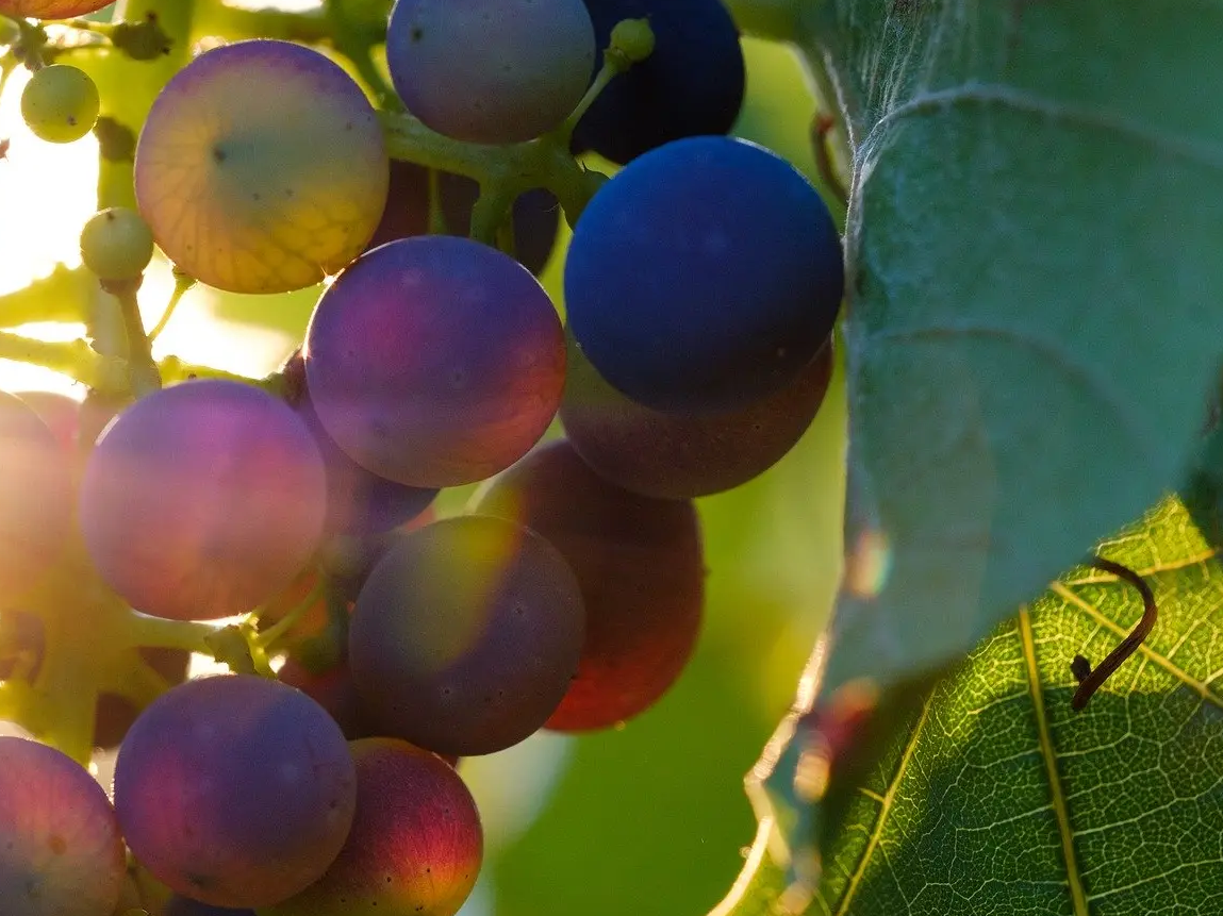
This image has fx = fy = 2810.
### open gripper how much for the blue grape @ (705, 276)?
The real-world width of the blue grape @ (705, 276) is close to 14 mm.

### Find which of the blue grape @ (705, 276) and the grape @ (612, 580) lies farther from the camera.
Between the blue grape @ (705, 276) and the grape @ (612, 580), the more distant from the lens is the grape.

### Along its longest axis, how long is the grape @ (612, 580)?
Based on the photo, the length of the grape @ (612, 580) is estimated at 16 mm.

